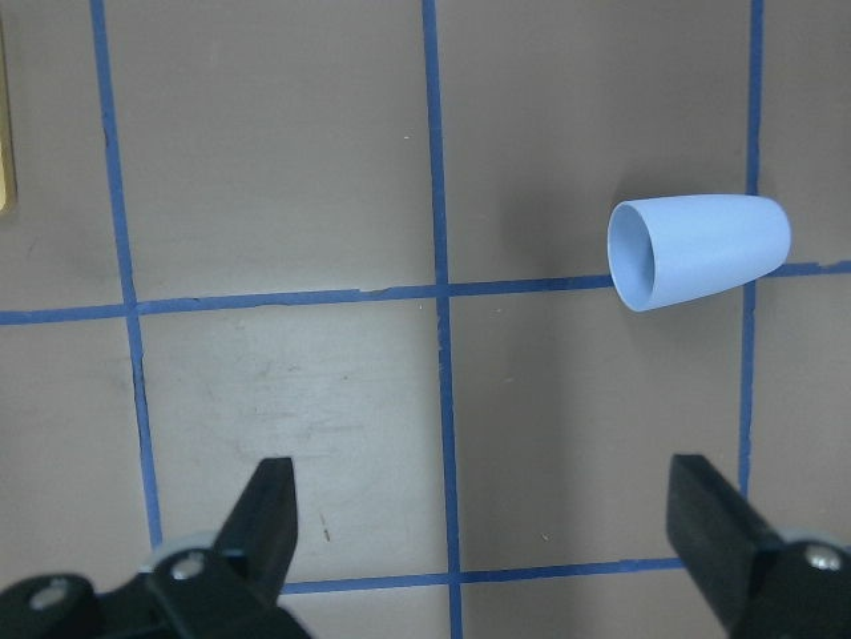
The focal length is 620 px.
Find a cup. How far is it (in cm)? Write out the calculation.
Position in the image: (684, 246)
Edge pixels: (692, 196), (706, 294)
Span in the image = √((706 - 692)² + (294 - 196)²) = 99 px
True span ≈ 7.0 cm
Distance from the camera = focal length × true span / span in the image = 620 × 7.0 / 99 = 43.8 cm
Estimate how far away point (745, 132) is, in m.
0.48
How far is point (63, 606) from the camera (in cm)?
8.9
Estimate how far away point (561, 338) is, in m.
0.50
